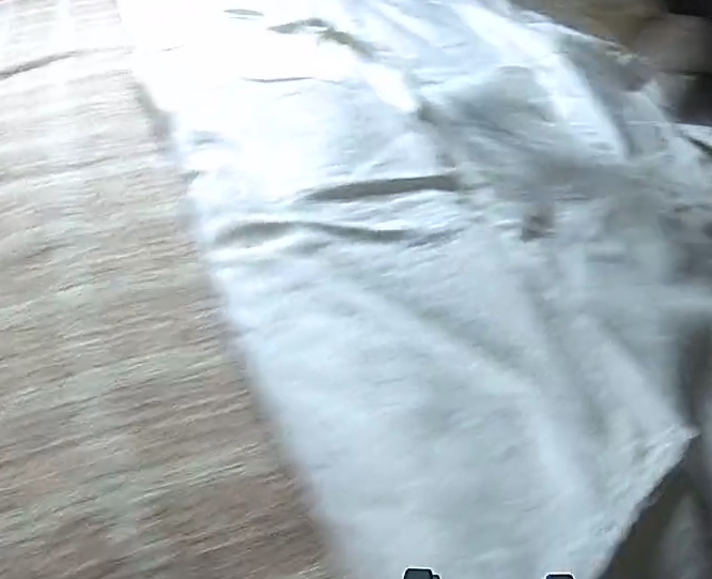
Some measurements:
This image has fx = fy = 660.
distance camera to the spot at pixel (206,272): 22 cm
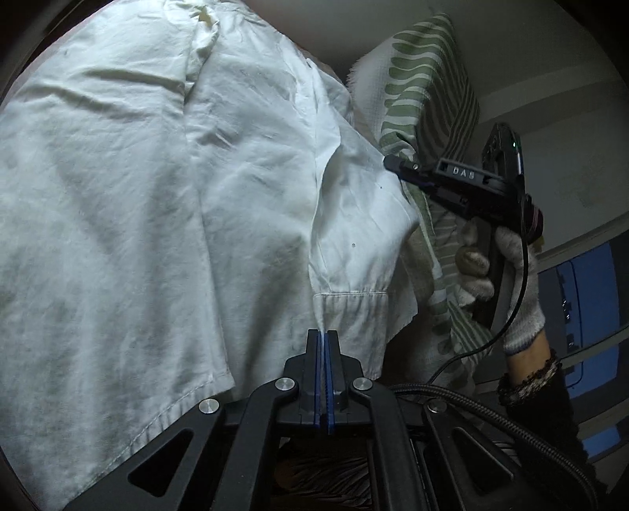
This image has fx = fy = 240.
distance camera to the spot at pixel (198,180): 9 cm
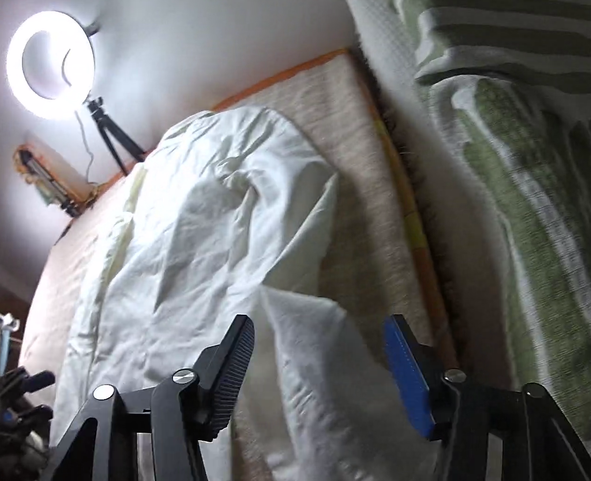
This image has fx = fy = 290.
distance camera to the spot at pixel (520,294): 12 cm
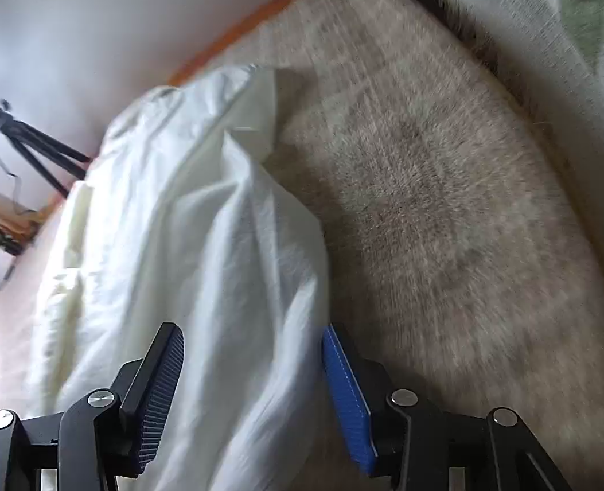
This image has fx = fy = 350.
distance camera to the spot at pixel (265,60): 27 cm
